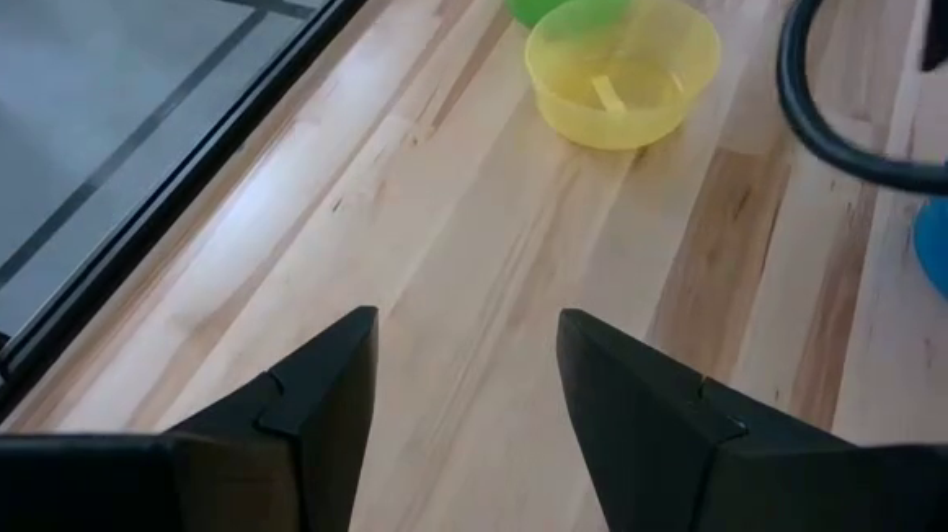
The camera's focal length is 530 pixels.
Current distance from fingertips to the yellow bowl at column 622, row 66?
33.4 cm away.
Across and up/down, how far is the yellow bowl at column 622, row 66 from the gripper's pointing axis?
Shift 12.8 cm right and 4.6 cm up.
